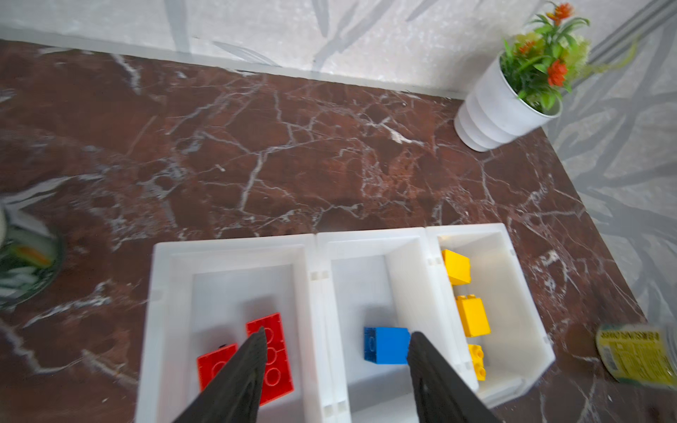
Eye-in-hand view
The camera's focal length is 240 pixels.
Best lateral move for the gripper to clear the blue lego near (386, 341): left.
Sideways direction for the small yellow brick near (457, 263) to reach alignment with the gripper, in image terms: left.
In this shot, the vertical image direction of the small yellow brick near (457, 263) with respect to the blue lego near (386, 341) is up.
